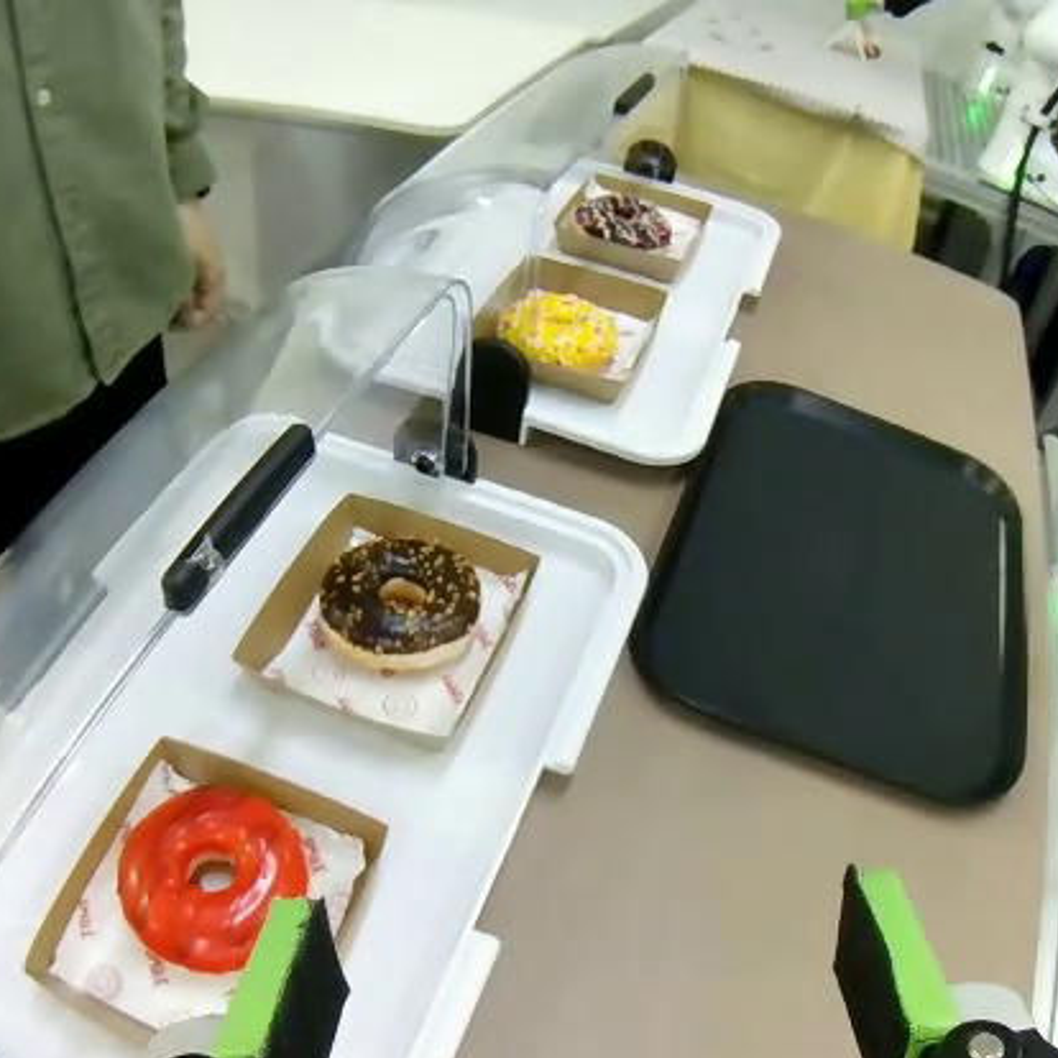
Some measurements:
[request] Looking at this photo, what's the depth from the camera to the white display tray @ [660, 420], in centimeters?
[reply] The camera sees the white display tray @ [660, 420] at a depth of 68.9 cm.
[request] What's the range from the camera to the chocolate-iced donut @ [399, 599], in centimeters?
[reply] The chocolate-iced donut @ [399, 599] appears at a camera distance of 52.5 cm.
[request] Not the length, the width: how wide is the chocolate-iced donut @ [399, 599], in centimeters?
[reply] Edge to edge, the chocolate-iced donut @ [399, 599] spans 9.0 cm.
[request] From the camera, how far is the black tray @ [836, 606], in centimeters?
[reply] The distance between the camera and the black tray @ [836, 606] comes out to 59.9 cm.
